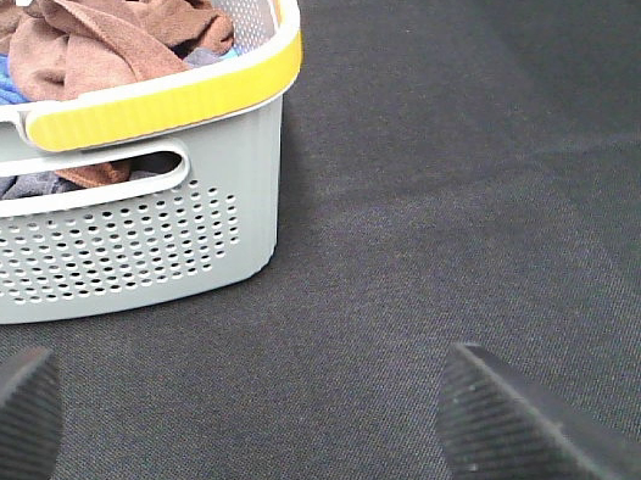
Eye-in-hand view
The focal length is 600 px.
the towel at 94,38 separation from fingertips (centimetres)	35.7
TCP lateral offset to the grey perforated plastic basket at 104,240 (centimetres; positive means right)	-8.0
fingertips to the grey perforated plastic basket at 104,240 along approach axis (centimetres)	22.1
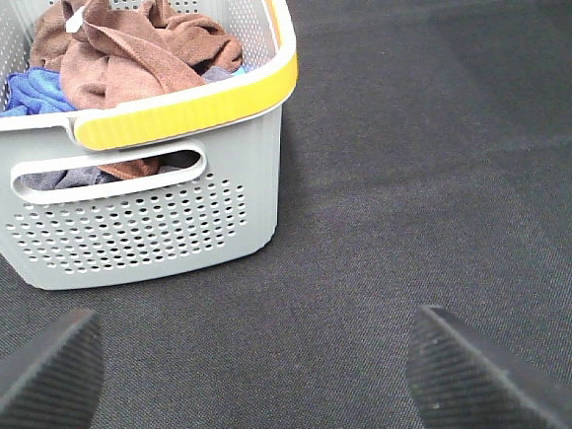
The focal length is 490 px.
the small white tag at 80,15 separation from fingertips (centimetres)	40.2
TCP lateral offset to the reddish-brown microfibre towel at 138,59 (centimetres; use signs: + is right)	-9.3
fingertips to the bright blue cloth at 35,92 along approach axis (centimetres)	38.5
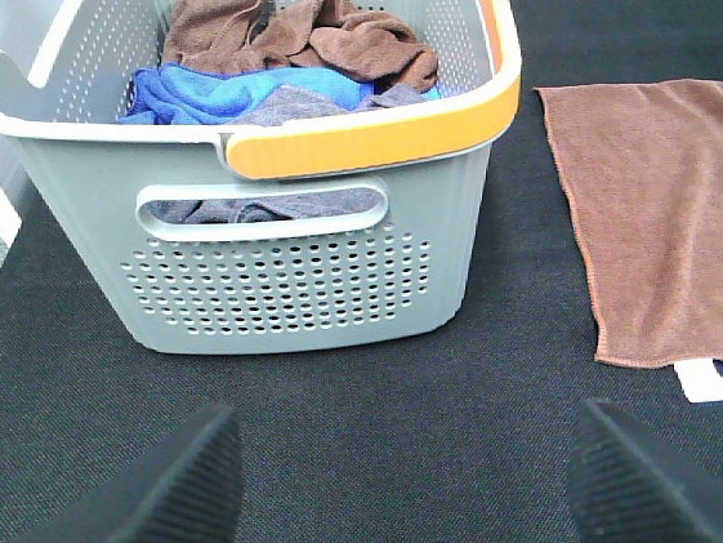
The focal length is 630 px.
the basket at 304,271 separation from fingertips (centimetres)	23.4
TCP lateral offset to the towel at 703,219 (centimetres; use signs: + is right)	23.4
fingertips to the towel along approach axis (centimetres)	36.9
